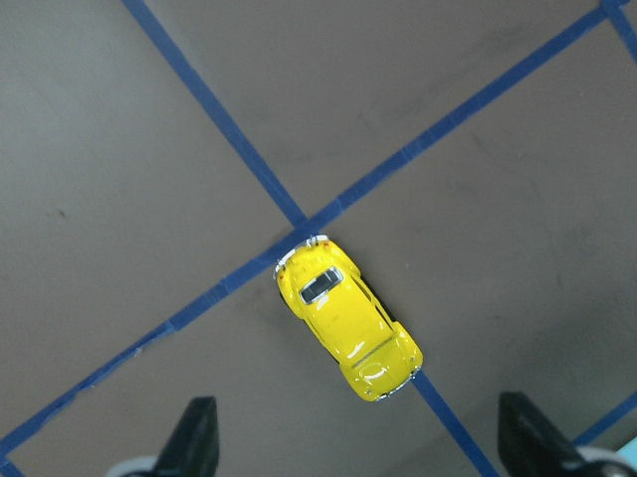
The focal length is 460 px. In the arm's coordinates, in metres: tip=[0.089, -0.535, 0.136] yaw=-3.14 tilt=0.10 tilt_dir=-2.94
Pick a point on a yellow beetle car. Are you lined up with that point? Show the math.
Yellow beetle car: pixel (323, 288)
Where the gripper would land: (325, 330)
Offset right in the image ≈ 0.000 m
Offset up in the image ≈ 0.023 m
Image right, in the arm's axes = (cos(yaw), sin(yaw)) = (cos(-3.14), sin(-3.14)) = (-1.000, -0.002)
Image up, in the arm's axes = (-sin(yaw), cos(yaw)) = (0.002, -1.000)
Move = offset right × image right + offset up × image up = 0.000 × (-1.000, -0.002) + 0.023 × (0.002, -1.000) = (0.000, -0.023) m
Target = tip + move = (0.089, -0.535) + (0.000, -0.023) = (0.089, -0.558) m
Distance to move = √(0.000² + (-0.023)²) = 0.023 m
Lined up (within 0.02 m)? 0.023 ≥ 0.02, so no
